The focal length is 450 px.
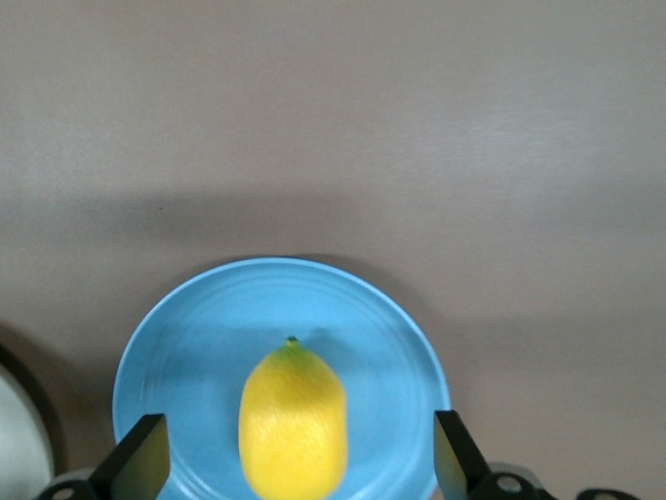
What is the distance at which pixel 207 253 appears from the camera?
0.896 ft

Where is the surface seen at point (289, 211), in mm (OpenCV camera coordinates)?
(-26, -23, 268)

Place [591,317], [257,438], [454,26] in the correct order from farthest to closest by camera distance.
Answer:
[591,317], [454,26], [257,438]

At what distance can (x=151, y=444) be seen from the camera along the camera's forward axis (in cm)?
13.4

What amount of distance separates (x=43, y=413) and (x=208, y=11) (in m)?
0.272

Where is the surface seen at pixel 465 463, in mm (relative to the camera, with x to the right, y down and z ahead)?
(34, 55, 115)

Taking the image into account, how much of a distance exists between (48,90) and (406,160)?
0.701ft

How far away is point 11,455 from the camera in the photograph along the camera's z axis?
0.280 metres

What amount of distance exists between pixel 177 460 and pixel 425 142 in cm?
24.5

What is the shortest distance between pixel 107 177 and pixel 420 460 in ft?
0.830

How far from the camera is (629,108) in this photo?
253mm

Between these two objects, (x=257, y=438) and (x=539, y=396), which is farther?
(x=539, y=396)

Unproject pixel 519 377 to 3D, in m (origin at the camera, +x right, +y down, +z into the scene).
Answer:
(0.116, 0.079, 0.278)

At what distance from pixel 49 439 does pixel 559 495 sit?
336 mm

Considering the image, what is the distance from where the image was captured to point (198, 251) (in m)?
0.273

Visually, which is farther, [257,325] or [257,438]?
[257,325]

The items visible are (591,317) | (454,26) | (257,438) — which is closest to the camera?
(257,438)

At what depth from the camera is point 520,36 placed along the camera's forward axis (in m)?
0.250

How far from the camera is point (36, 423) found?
0.913ft

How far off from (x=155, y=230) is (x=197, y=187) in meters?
0.037

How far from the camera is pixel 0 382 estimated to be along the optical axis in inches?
10.66

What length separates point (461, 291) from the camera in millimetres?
272

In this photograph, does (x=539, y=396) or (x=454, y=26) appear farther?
(x=539, y=396)
